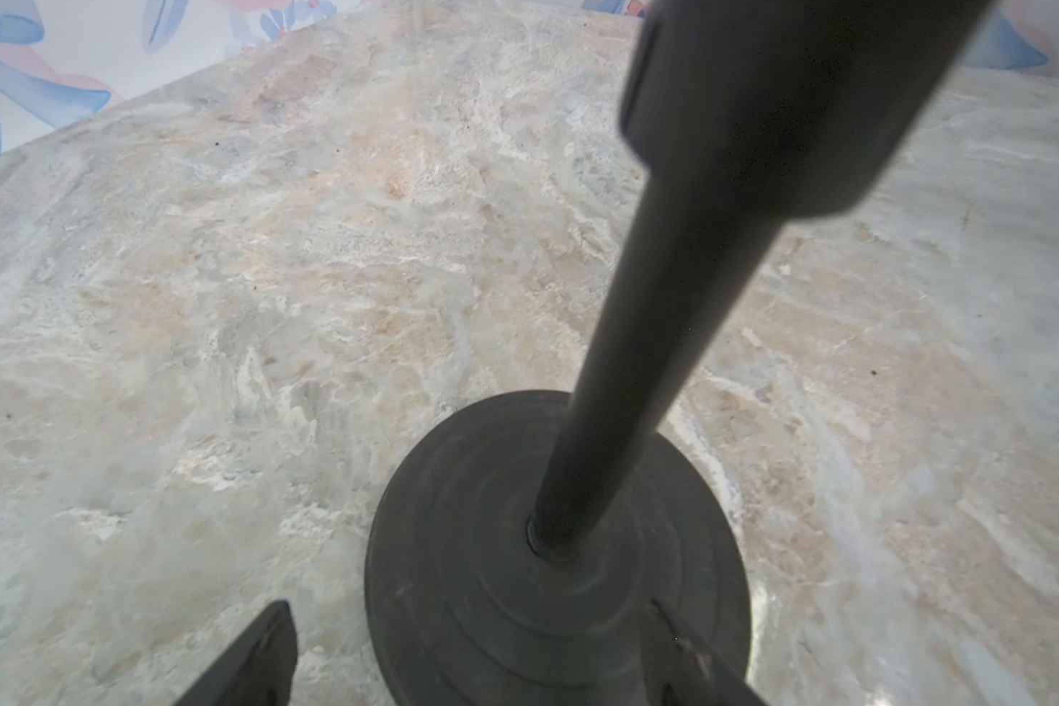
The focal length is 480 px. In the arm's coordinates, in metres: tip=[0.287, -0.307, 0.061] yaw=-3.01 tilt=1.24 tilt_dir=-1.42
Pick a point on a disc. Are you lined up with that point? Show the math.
Disc: at (503, 635)
Going straight down, the gripper lands at: (482, 670)
Offset right in the image ≈ 0.006 m
Offset up in the image ≈ 0.007 m
Image right, in the arm's axes = (cos(yaw), sin(yaw)) = (cos(-3.01), sin(-3.01)) = (-0.991, -0.131)
Image up, in the arm's axes = (-sin(yaw), cos(yaw)) = (0.131, -0.991)
Move = offset right × image right + offset up × image up = 0.006 × (-0.991, -0.131) + 0.007 × (0.131, -0.991) = (-0.005, -0.008) m
Goal = tip + move = (0.287, -0.307) + (-0.005, -0.008) = (0.282, -0.315) m
Distance to move = √((-0.005)² + (-0.008)²) = 0.009 m
Lined up (within 0.02 m)? 0.009 < 0.02, so yes
